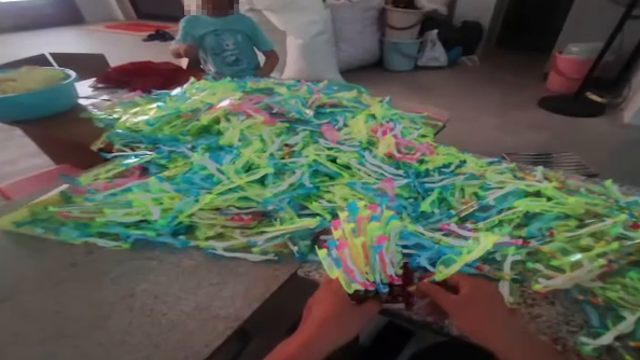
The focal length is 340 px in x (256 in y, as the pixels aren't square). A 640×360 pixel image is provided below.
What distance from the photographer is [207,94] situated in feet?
3.202

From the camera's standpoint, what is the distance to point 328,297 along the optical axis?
0.442 metres

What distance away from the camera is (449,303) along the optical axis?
1.268 feet

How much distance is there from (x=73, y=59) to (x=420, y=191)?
69.34 inches

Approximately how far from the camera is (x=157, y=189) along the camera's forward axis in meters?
0.713

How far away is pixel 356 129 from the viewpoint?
0.827 metres

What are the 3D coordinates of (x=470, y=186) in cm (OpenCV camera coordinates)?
(32.5, 1.8, 69.9)

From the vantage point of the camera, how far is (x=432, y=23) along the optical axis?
3.043m

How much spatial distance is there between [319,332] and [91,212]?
0.533 m

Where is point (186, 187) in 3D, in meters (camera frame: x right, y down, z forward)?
(-0.255, 0.023, 0.714)

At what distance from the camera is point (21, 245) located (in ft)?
2.219

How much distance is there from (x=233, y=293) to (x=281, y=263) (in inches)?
3.66

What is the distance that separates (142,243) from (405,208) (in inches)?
19.11

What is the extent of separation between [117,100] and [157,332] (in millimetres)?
1059

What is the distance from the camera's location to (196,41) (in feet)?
5.357

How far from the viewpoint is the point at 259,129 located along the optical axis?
84.9 cm

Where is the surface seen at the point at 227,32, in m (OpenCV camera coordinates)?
(-0.394, -0.861, 1.663)

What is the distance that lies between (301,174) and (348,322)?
0.409 metres
